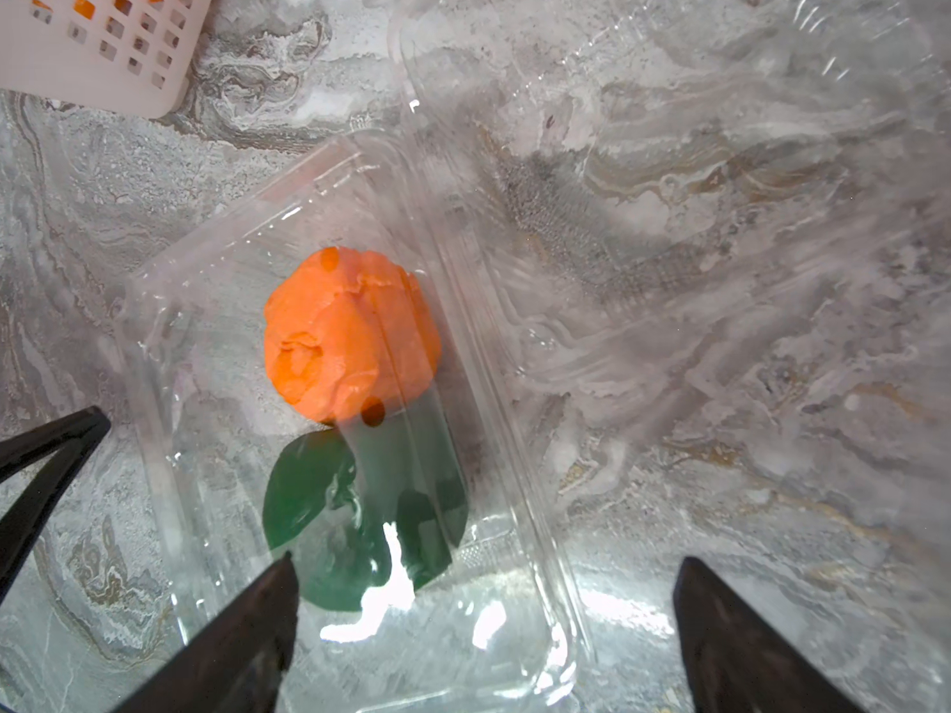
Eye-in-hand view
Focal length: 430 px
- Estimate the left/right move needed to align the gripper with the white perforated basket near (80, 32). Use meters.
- 0.182 meters to the left
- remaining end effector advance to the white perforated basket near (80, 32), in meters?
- 0.167 meters
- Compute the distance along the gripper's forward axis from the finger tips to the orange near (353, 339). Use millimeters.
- 65 millimeters
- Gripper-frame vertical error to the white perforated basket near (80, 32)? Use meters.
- 0.116 meters up
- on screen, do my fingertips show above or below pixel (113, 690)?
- above
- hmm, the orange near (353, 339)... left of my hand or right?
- left
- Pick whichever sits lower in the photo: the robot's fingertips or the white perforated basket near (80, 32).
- the robot's fingertips
